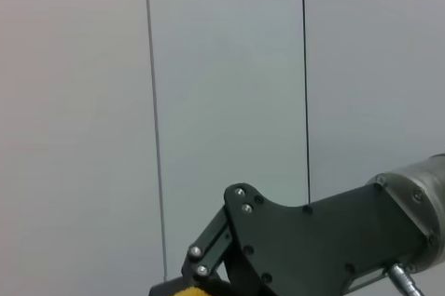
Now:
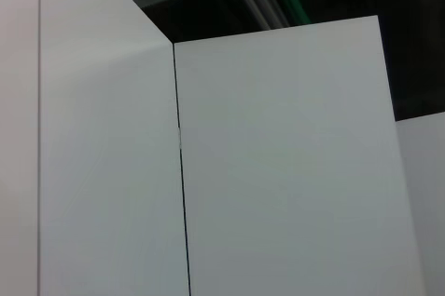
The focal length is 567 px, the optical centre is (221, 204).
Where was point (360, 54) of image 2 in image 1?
out of view
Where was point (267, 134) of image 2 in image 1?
out of view
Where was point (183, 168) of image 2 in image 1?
out of view
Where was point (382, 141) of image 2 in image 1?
out of view
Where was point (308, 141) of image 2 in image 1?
out of view
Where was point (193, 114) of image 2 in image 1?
out of view
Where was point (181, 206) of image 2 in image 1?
out of view
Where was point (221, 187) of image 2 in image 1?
out of view
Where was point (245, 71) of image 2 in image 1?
out of view
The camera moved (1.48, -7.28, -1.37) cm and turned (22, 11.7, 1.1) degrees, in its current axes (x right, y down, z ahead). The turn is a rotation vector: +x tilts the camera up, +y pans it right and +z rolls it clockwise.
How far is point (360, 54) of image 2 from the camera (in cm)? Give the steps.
Match in image 1: out of view, so can't triangulate
Depth ≈ 106.0 cm
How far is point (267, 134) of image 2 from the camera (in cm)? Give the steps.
Match in image 1: out of view, so can't triangulate
Depth ≈ 103.7 cm
